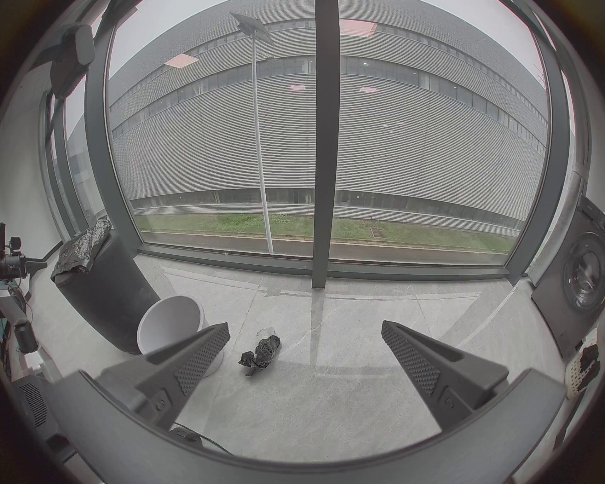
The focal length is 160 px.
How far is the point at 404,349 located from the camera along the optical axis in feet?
0.217

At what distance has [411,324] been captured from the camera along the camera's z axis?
54.5cm
